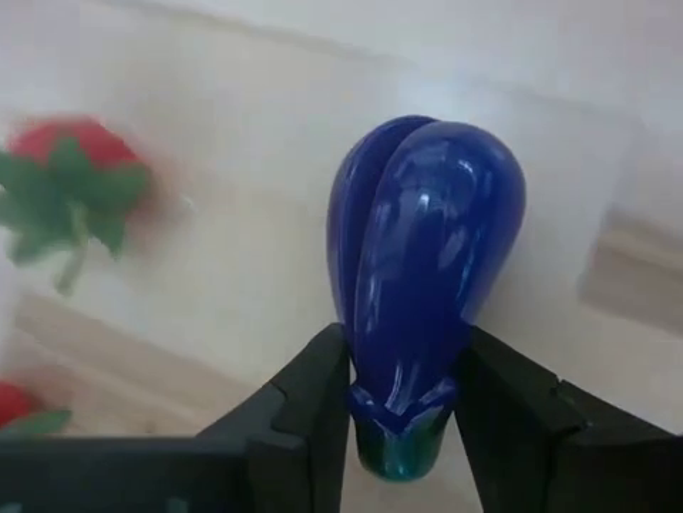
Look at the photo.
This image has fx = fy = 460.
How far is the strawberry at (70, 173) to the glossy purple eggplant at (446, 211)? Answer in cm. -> 8.9cm
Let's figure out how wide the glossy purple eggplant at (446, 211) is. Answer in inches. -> 0.9in
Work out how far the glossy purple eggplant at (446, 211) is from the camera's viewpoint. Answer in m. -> 0.081m
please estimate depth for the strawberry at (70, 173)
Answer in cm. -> 11.0cm
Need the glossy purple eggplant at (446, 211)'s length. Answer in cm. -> 6.5cm
